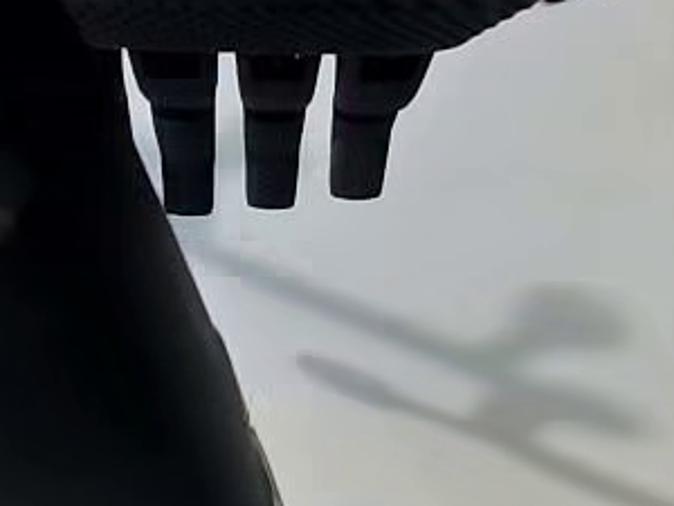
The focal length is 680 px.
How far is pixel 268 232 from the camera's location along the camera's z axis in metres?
0.476

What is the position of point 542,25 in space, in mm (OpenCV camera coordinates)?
(105, -118, 376)

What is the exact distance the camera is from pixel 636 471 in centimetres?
54.6

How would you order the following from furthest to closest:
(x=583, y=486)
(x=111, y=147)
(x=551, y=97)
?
(x=583, y=486) → (x=551, y=97) → (x=111, y=147)

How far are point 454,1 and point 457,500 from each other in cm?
58.8

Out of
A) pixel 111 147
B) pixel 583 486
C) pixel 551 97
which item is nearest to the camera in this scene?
pixel 111 147

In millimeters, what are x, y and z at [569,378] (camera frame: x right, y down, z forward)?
(162, 90, 508)

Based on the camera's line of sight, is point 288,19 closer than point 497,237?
Yes

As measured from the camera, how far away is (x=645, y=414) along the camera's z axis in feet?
1.686

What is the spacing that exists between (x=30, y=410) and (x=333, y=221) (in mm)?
399

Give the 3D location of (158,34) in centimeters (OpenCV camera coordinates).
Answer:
(-2.0, -2.5, 7.5)

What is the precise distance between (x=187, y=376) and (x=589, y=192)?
38.9 cm

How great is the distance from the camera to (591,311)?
1.555 ft

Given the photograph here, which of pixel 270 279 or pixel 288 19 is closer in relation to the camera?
pixel 288 19

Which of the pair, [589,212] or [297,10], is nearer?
[297,10]

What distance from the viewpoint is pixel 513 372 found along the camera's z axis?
1.680 feet

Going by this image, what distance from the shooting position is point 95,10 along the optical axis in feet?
0.223

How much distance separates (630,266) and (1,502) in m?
0.438

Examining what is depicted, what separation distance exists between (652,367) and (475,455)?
15.2cm

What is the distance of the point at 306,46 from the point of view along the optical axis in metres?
0.081

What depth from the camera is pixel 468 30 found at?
7.9 cm

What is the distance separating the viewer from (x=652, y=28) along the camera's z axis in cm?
36.9

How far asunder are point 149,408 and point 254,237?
0.408 m
